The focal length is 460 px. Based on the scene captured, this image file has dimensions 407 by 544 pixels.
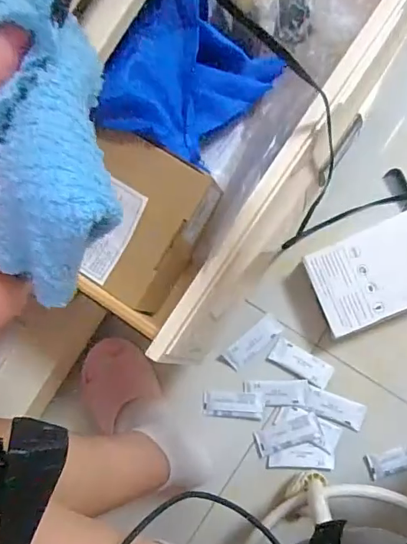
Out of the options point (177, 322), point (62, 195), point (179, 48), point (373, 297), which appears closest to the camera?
point (62, 195)

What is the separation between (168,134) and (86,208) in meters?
0.364

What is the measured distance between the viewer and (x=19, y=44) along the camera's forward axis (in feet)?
0.641

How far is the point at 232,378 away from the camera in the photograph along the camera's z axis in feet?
2.140

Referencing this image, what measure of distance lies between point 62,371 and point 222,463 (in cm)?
26.1

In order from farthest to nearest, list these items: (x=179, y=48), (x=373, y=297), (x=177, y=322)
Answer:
(x=373, y=297) > (x=179, y=48) > (x=177, y=322)

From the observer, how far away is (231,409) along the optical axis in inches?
25.38

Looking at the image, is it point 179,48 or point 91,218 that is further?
point 179,48

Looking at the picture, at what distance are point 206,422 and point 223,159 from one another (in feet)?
1.175

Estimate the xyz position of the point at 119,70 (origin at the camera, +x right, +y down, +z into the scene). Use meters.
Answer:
(-0.078, -0.190, 0.485)

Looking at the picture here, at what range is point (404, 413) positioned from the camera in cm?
59.7

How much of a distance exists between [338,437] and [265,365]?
0.143 m

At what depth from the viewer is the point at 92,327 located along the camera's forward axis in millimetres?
677

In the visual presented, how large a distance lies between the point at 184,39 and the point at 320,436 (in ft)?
1.644

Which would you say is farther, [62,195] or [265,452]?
[265,452]

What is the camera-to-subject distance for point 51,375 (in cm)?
64.1

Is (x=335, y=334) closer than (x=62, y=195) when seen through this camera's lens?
No

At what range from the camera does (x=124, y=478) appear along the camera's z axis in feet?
1.529

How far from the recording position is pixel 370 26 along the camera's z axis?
0.431 meters

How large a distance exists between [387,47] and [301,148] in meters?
0.135

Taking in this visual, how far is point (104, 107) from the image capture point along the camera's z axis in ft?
1.567

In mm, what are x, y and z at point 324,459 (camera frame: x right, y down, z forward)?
(167, 261, 600)

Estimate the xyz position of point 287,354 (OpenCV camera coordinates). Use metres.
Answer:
(0.122, 0.119, 0.648)
